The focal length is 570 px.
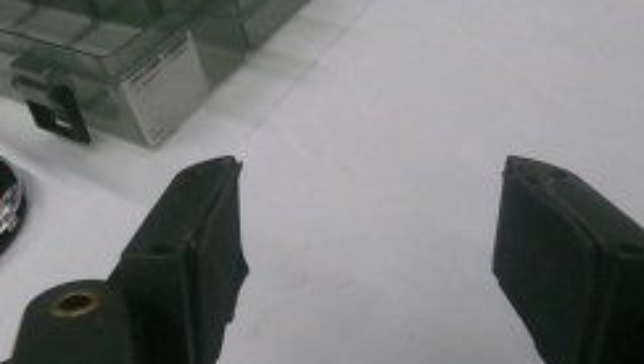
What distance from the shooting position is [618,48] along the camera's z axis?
0.215 m

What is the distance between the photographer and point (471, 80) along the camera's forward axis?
0.704ft

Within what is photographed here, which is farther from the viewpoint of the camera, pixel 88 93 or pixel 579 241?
pixel 88 93

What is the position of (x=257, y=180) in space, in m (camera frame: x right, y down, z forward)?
(-0.022, 0.000, 0.195)

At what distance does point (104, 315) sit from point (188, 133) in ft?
0.511

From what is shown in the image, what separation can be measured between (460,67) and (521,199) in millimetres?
138

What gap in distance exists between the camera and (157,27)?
0.193 metres

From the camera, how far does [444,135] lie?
7.76 inches

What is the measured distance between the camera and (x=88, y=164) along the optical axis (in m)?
0.214

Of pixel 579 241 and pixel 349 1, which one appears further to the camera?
pixel 349 1

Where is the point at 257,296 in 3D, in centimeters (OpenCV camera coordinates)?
(-1.8, 3.3, 16.3)

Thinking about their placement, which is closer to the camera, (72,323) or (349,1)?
(72,323)

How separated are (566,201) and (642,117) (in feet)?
0.419

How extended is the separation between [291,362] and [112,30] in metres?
0.200

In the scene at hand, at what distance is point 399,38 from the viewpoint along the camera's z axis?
9.46 inches

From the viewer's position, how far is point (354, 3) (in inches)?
10.44

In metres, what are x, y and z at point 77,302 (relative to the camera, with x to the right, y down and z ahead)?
(-0.030, 0.015, 0.071)

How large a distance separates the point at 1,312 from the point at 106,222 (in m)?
0.041

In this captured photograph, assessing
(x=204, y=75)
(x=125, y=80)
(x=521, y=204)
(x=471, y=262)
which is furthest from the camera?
(x=204, y=75)

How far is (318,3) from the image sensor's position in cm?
27.0

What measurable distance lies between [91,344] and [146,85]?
14.8 cm

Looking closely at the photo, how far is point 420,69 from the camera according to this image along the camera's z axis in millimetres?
224

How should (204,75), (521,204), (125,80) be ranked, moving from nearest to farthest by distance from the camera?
(521,204) → (125,80) → (204,75)
